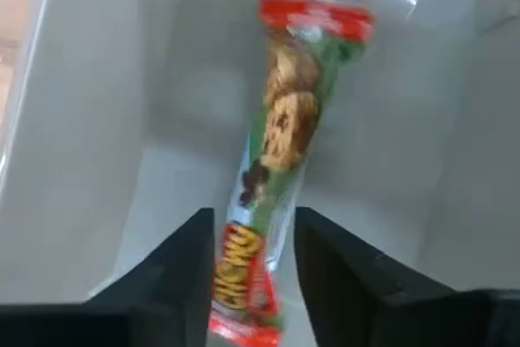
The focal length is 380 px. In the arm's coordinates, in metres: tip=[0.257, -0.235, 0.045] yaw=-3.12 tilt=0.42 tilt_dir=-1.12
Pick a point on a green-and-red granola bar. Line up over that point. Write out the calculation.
Green-and-red granola bar: pixel (279, 146)
Going straight down, the gripper lands at: (255, 215)
Error right in the image: about 0.007 m
Error up in the image: about 0.022 m
Image right, in the arm's axes = (cos(yaw), sin(yaw)) = (cos(-3.12), sin(-3.12)) = (-1.000, -0.022)
Image up, in the arm's axes = (-sin(yaw), cos(yaw)) = (0.022, -1.000)
Move = error right * image right + error up * image up = 0.007 * (-1.000, -0.022) + 0.022 * (0.022, -1.000) = (-0.007, -0.022) m
Target = tip + move = (0.257, -0.235) + (-0.007, -0.022) = (0.250, -0.257) m
Length of the move = sqrt((-0.007)^2 + (-0.022)^2) = 0.023 m
Lined up before the move (within 0.02 m)? 0.023 >= 0.02, so no
